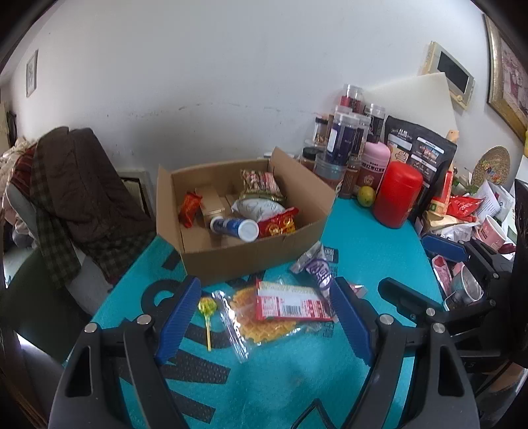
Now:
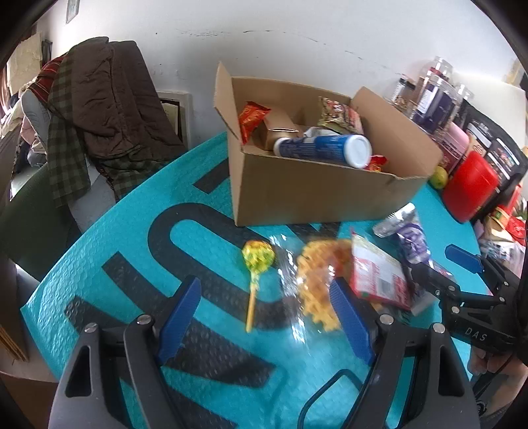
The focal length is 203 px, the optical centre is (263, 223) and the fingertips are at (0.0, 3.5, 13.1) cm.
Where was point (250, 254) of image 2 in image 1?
[201, 306]
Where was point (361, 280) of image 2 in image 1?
[266, 309]
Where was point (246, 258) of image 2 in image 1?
[200, 309]
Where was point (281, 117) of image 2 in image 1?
[212, 198]
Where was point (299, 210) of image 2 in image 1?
[231, 272]
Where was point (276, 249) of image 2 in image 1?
[216, 300]
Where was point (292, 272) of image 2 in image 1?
[228, 312]
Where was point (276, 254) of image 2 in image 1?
[217, 303]
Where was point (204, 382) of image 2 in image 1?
[190, 384]
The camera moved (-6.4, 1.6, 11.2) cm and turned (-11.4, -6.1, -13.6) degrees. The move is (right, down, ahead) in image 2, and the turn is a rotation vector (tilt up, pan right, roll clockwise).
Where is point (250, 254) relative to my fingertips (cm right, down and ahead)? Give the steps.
In image 1: (201, 306)
Lens distortion: too large to triangulate
Estimated depth ~ 16.4 cm
Right of the camera = (x - centre x) * depth / focal length = (250 - 263) * 16.4 / 203 = -1.1 cm
Down from the camera = (y - centre y) * depth / focal length = (254 - 223) * 16.4 / 203 = 2.5 cm
From the fingertips = (right, down, depth) - fingertips = (-1.1, 2.5, 16.4) - (0.0, 3.5, 13.1) = (-1.1, -1.0, 3.3) cm
Between the fingers? no
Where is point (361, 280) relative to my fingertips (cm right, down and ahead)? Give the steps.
In image 1: (266, 309)
Lens distortion: too large to triangulate
Estimated depth ~ 13.7 cm
Right of the camera ~ 7.5 cm
Down from the camera ~ 4.3 cm
From the fingertips = (right, down, depth) - fingertips = (7.5, 4.3, 13.7) - (0.0, 3.5, 13.1) = (7.5, 0.8, 0.6) cm
Between the fingers? no
